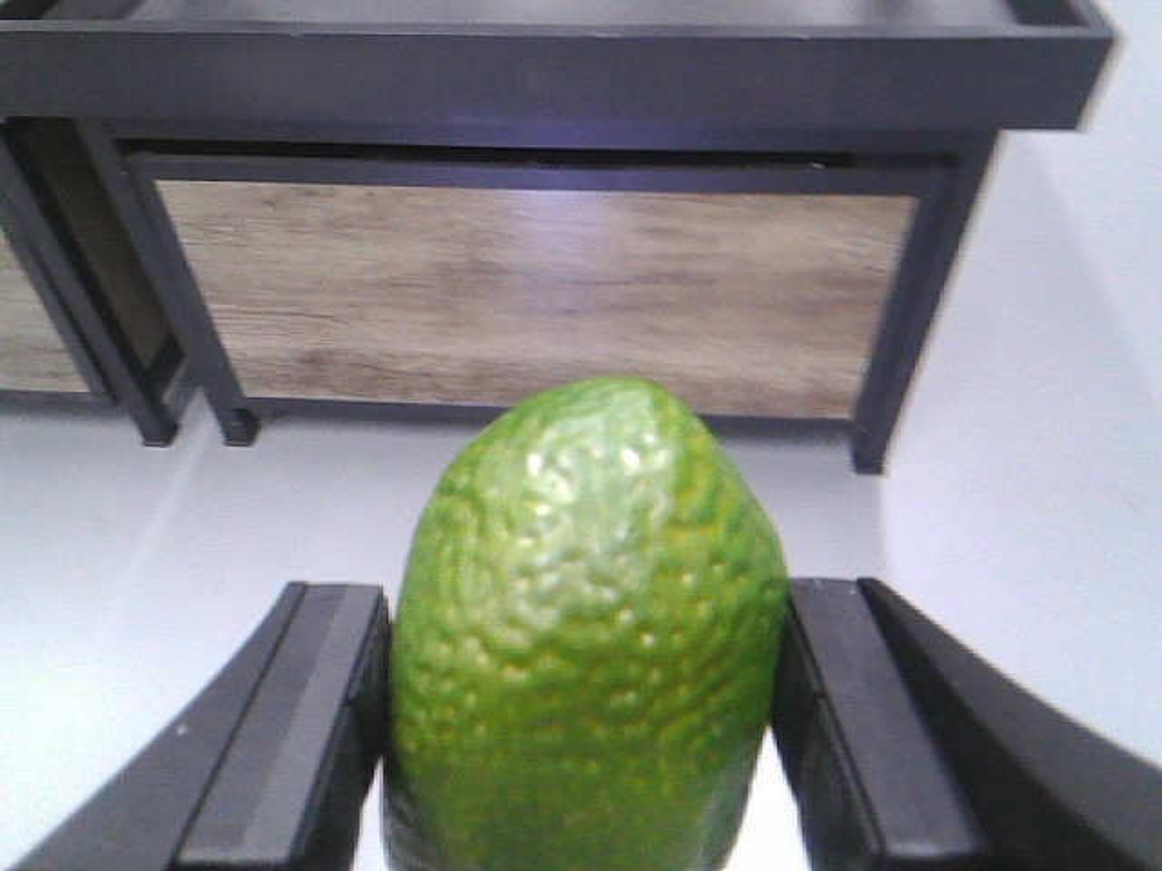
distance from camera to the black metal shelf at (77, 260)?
123.9cm.

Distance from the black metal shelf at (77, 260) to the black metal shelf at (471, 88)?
Around 67.0cm, point to point.

